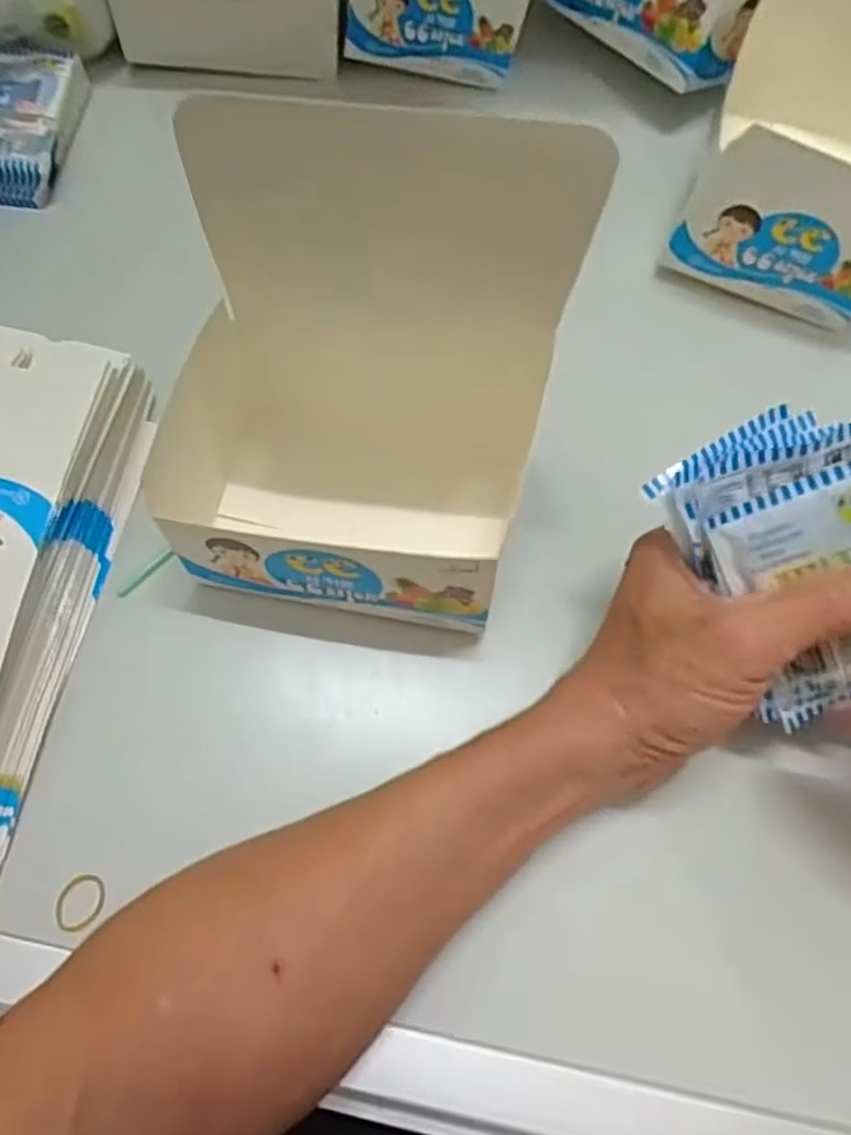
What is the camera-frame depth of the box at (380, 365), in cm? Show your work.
Edges: (391, 108), (391, 618)
Physical size parallel to the image plane ~ 19.9 cm
Size in the image = 618 - 108 = 510 px
Focal length ~ 800 px
Distance = focal length * physical size / size in the image = 800 * 19.9 / 510 = 31.2 cm
